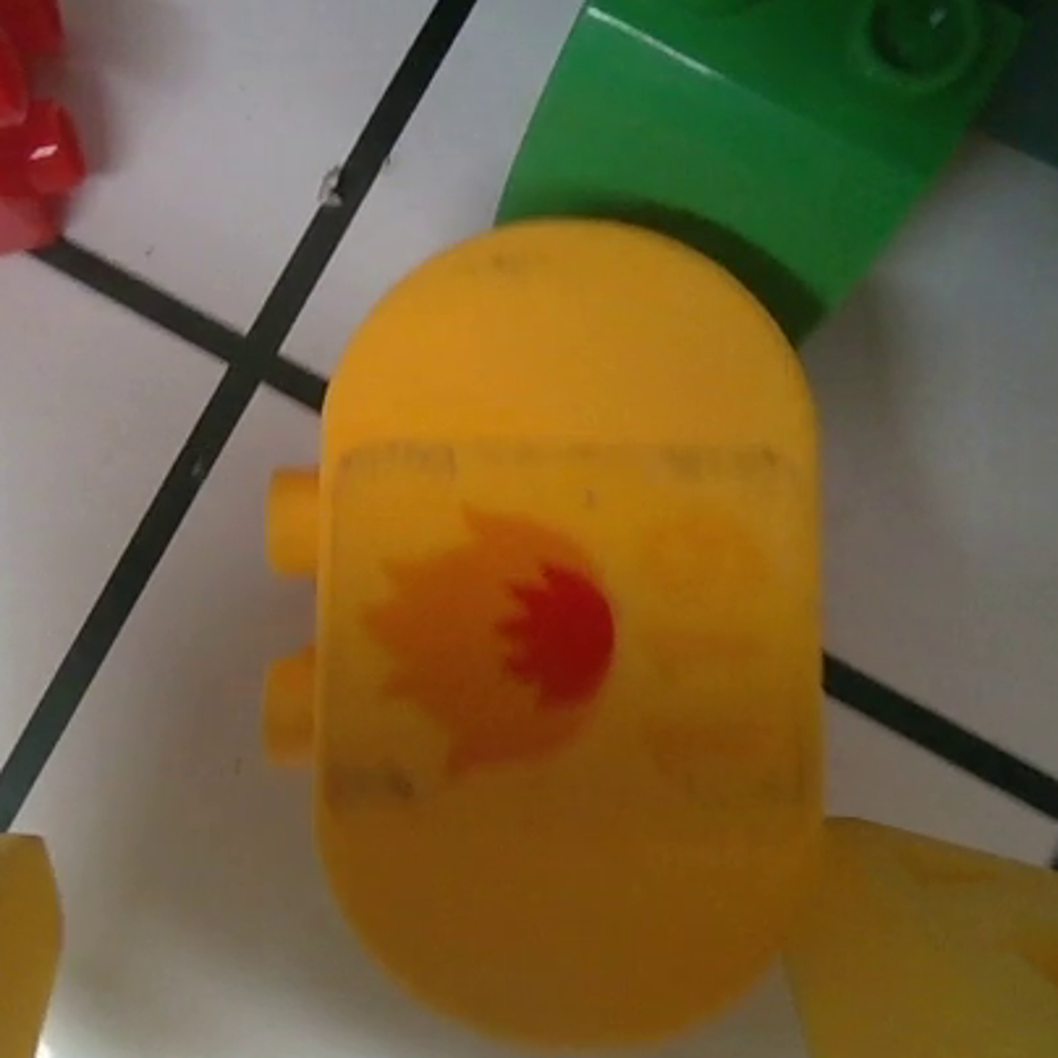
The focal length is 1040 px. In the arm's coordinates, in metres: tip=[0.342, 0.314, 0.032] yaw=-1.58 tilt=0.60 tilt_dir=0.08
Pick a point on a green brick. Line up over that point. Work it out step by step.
Green brick: at (742, 72)
Where the gripper would land: (412, 882)
Error right in the image ≈ 0.029 m
Error up in the image ≈ 0.066 m
Image right, in the arm's axes = (cos(yaw), sin(yaw)) = (cos(-1.58), sin(-1.58)) = (-0.009, -1.000)
Image up, in the arm's axes = (-sin(yaw), cos(yaw)) = (1.000, -0.009)
Move = error right * image right + error up * image up = 0.029 * (-0.009, -1.000) + 0.066 * (1.000, -0.009) = (0.066, -0.030) m
Target = tip + move = (0.342, 0.314) + (0.066, -0.030) = (0.408, 0.284) m
Distance to move = sqrt(0.066^2 + (-0.030)^2) = 0.072 m
Lined up before moving (within 0.02 m)? 0.072 >= 0.02, so no
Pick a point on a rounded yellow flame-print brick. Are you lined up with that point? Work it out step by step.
Rounded yellow flame-print brick: at (561, 648)
Where the gripper would land: (412, 882)
Error right in the image ≈ 0.013 m
Error up in the image ≈ 0.021 m
Image right, in the arm's axes = (cos(yaw), sin(yaw)) = (cos(-1.58), sin(-1.58)) = (-0.009, -1.000)
Image up, in the arm's axes = (-sin(yaw), cos(yaw)) = (1.000, -0.009)
Move = error right * image right + error up * image up = 0.013 * (-0.009, -1.000) + 0.021 * (1.000, -0.009) = (0.021, -0.013) m
Target = tip + move = (0.342, 0.314) + (0.021, -0.013) = (0.363, 0.301) m
Distance to move = sqrt(0.021^2 + (-0.013)^2) = 0.025 m
Lined up (within 0.02 m)? 0.025 >= 0.02, so no
